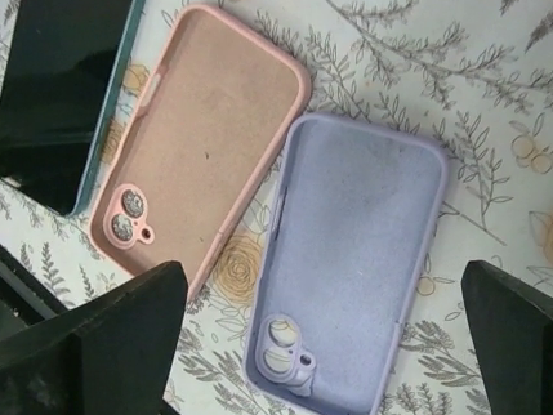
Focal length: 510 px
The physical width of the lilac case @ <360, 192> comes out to 7.8 cm.
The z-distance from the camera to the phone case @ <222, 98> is 25.0 cm.
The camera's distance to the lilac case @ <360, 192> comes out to 23.9 cm.
